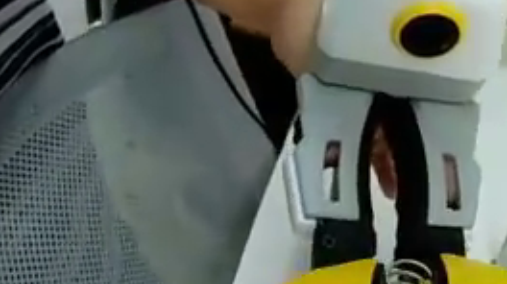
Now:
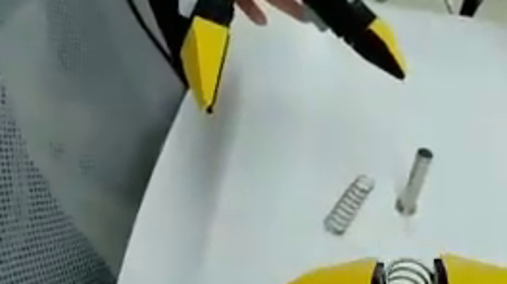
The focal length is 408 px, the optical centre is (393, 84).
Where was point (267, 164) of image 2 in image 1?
hidden
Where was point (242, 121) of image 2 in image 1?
hidden
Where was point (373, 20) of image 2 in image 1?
moved
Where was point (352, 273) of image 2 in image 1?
on the gripper
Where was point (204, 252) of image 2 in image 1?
out of view
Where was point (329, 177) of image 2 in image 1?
hidden
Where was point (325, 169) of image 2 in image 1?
hidden
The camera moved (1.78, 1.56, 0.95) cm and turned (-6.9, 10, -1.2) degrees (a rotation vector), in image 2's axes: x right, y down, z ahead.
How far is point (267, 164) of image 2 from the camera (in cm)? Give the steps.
Same point in image 1: hidden, so can't triangulate
Depth by eye ≈ 30.6 cm
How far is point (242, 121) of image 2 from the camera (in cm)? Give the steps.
Same point in image 1: hidden, so can't triangulate
Depth by eye ≈ 34.1 cm
